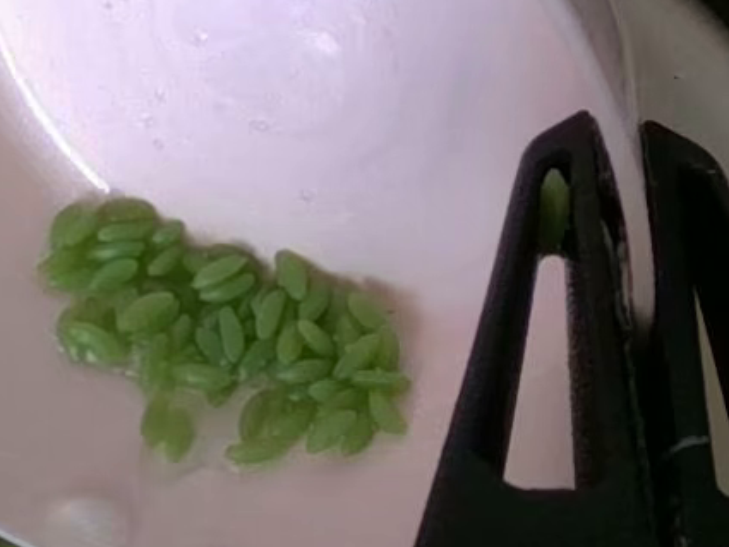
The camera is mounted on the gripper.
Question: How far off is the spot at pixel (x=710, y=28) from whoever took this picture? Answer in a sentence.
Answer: Its depth is about 256mm.

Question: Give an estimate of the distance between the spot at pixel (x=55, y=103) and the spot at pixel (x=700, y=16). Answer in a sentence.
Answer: I get 148mm.

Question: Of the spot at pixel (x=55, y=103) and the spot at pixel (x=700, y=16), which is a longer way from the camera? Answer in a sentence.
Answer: It would be the spot at pixel (x=700, y=16).

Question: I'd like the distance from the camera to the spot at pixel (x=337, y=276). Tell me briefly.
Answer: Approximately 214mm.

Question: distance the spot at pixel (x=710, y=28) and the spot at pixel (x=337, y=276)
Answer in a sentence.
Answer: The distance is about 114mm.

